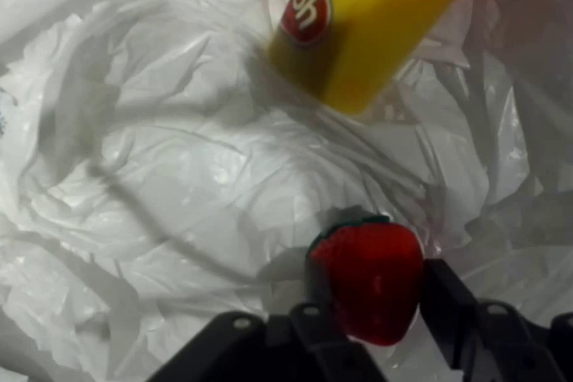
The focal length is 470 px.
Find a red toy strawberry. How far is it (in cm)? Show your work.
Location: (376, 247)
Edge pixels: (307, 268), (420, 287)
Size in pixels = √((420 - 307)² + (287 - 268)²) = 115 px
Physical size ≈ 3.8 cm
Distance = focal length × physical size / size in pixels = 470 × 3.8 / 115 = 15.5 cm
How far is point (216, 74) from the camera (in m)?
0.162
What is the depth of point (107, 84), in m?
0.165
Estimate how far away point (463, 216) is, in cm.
17.5
